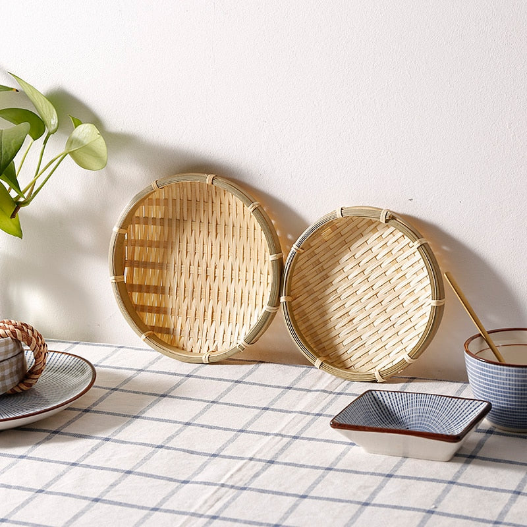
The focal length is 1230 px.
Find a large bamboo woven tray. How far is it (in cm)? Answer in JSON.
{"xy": [195, 267], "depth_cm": 105.4}
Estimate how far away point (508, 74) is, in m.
0.924
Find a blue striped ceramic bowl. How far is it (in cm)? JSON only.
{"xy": [410, 423], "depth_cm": 89.7}
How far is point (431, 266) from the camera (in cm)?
96.0
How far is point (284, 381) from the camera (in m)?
0.999
